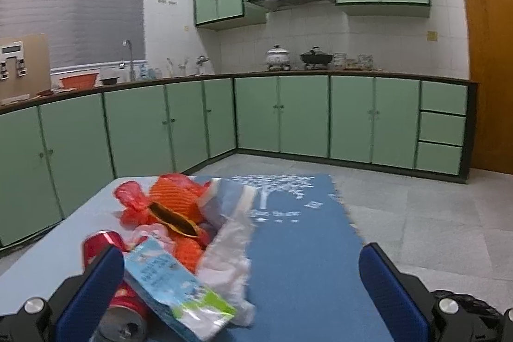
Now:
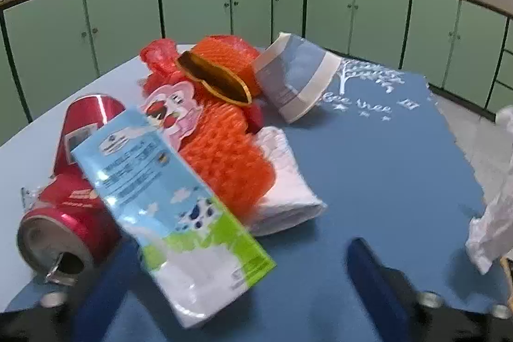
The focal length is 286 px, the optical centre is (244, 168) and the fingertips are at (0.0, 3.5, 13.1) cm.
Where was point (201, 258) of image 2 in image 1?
[201, 312]
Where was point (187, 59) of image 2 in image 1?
[154, 207]
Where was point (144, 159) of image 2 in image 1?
[162, 267]
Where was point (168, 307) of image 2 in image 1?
out of view
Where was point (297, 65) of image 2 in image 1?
[227, 199]
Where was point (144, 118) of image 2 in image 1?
[156, 245]
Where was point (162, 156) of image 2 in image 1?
[173, 265]
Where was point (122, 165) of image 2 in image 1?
[150, 270]
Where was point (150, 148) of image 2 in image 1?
[164, 261]
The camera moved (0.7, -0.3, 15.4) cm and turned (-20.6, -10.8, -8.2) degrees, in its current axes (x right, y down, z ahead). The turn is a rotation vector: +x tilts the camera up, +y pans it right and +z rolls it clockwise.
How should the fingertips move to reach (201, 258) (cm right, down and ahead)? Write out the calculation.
Match in image 1: (201, 312)
Lens distortion: too large to triangulate
Depth by eye ≈ 12.1 cm
Right of the camera ≈ -1.9 cm
Down from the camera ≈ 4.0 cm
From the fingertips = (right, down, depth) - fingertips = (-1.9, 4.0, 12.1) - (0.0, 3.5, 13.1) = (-1.9, 0.5, -1.0) cm
Between the fingers? yes
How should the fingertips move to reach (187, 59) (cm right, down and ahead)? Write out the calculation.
Match in image 1: (154, 207)
Lens distortion: too large to triangulate
Depth by eye ≈ 23.9 cm
Right of the camera ≈ -5.1 cm
Down from the camera ≈ -9.8 cm
From the fingertips = (right, down, depth) - fingertips = (-5.1, -9.8, 23.9) - (0.0, 3.5, 13.1) = (-5.1, -13.3, 10.8) cm
Between the fingers? no
